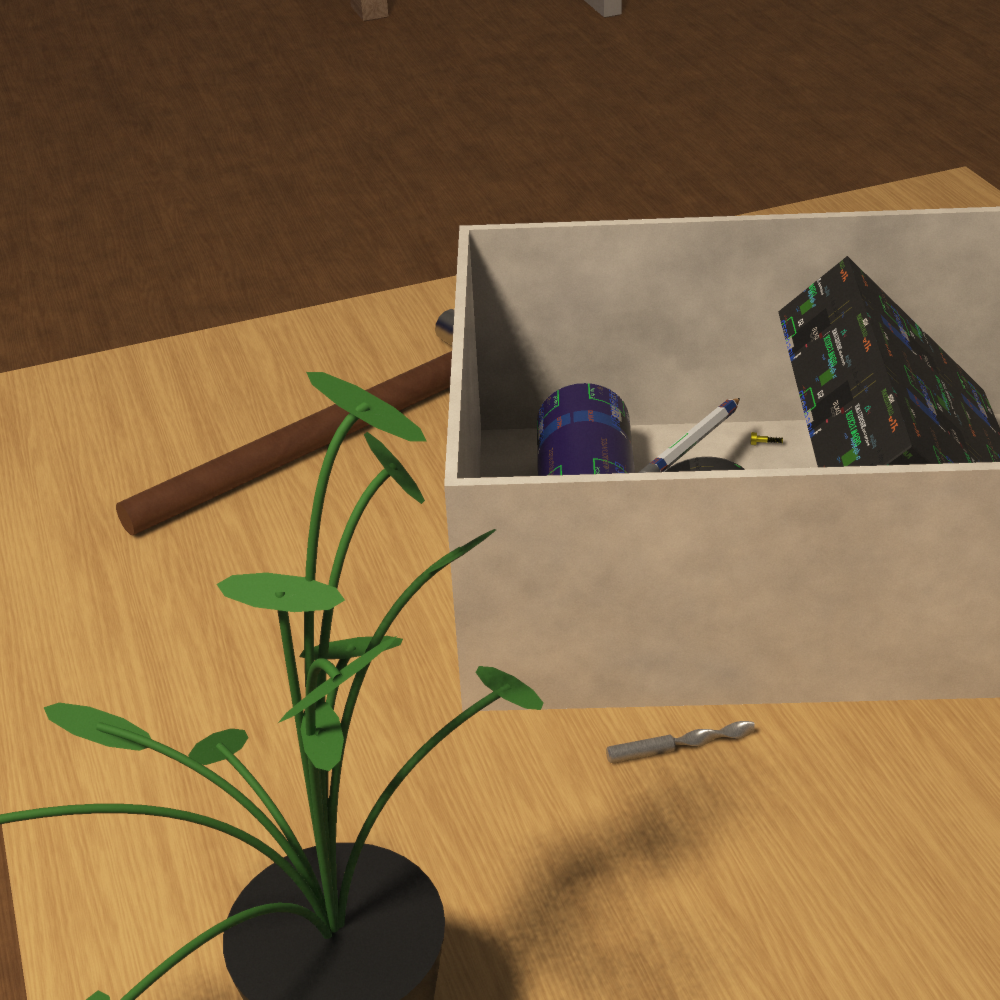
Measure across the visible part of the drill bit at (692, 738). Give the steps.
Physical size ≈ 8.9 cm
Edges: (607, 755), (754, 726)
Size in pixels = √((754 - 607)² + (755 - 726)²) = 150 px
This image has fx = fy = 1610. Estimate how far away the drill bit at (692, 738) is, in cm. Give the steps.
Depth = focal length × physical size / size in pixels = 1610 × 8.9 / 150 = 95.5 cm
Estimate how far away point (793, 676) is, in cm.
95.1
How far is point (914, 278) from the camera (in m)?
1.12
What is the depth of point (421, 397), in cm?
123.0
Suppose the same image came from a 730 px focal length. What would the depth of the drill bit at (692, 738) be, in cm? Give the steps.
Depth = focal length × physical size / size in pixels = 730 × 8.9 / 150 = 43.3 cm
